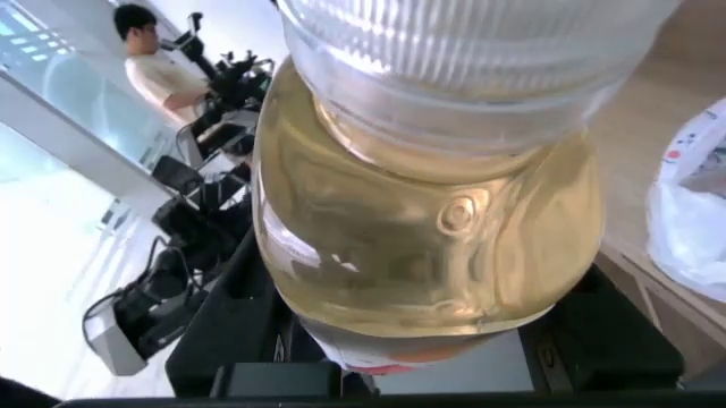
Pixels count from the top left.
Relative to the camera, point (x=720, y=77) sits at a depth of 54.6cm.
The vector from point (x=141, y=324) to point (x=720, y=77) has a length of 97.4cm.
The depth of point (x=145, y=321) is 59.1cm.
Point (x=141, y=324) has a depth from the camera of 58.9cm.
